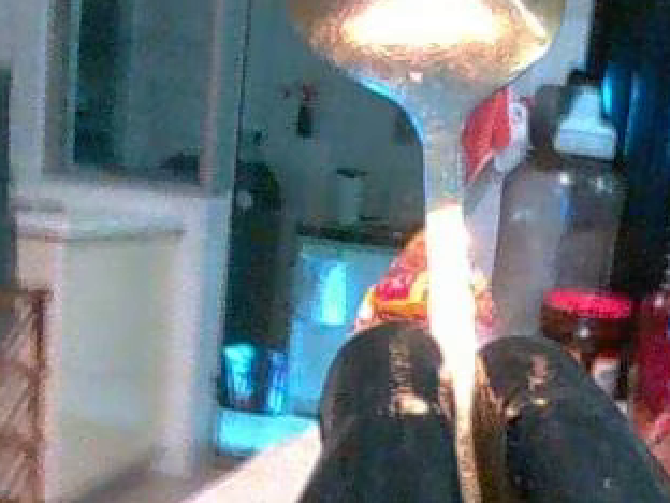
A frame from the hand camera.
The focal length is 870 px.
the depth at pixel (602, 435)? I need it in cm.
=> 7 cm
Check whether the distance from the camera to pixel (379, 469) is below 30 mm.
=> No
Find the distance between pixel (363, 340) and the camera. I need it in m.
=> 0.09 m
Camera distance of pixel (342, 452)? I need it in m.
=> 0.07 m
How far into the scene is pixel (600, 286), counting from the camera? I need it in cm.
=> 62 cm
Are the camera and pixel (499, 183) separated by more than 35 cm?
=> Yes
